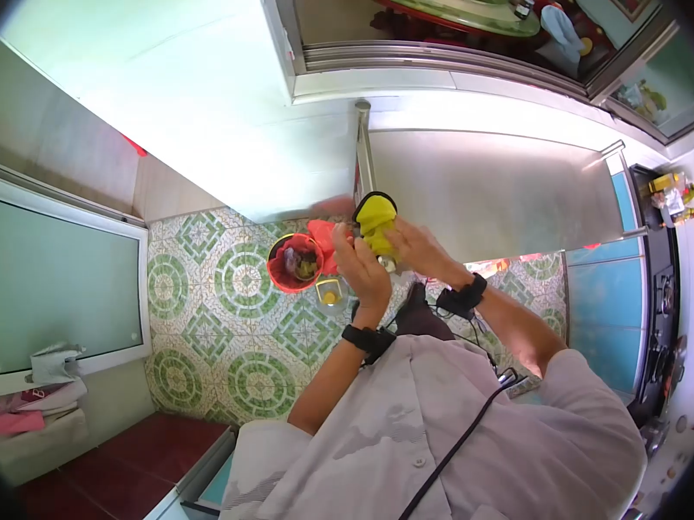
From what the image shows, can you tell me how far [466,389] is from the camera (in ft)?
0.850

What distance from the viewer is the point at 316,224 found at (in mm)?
1103

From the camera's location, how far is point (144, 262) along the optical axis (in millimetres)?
1367

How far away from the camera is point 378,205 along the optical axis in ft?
1.500

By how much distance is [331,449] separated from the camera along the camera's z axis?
22.6 centimetres

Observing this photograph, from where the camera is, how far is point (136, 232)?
132.2 centimetres

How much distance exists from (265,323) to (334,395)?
1115mm

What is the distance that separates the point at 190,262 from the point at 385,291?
1.399m

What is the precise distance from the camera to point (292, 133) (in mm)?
570

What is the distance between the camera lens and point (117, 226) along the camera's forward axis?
118.0 cm

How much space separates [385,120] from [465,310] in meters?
0.447

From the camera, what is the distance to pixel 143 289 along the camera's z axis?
1345mm

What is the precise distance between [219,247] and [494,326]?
1427mm

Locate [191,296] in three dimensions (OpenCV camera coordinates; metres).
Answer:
(-0.924, 0.220, 1.377)

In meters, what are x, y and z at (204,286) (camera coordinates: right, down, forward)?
(-0.826, 0.161, 1.386)

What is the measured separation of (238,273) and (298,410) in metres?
1.187

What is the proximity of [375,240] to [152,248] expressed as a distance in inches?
64.63

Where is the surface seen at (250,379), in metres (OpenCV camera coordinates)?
(-0.545, 0.683, 1.332)

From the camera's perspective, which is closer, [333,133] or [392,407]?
[392,407]
